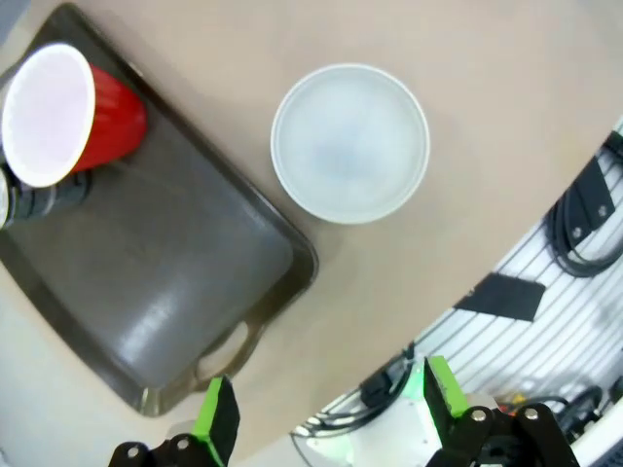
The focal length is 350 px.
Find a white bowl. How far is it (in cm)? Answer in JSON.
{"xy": [349, 143], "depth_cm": 27.5}
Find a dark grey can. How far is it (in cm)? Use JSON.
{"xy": [34, 199], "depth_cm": 21.0}
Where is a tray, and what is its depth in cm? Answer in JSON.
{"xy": [147, 293], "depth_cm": 32.0}
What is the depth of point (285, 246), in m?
0.305
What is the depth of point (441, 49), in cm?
25.1
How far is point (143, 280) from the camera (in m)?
0.315
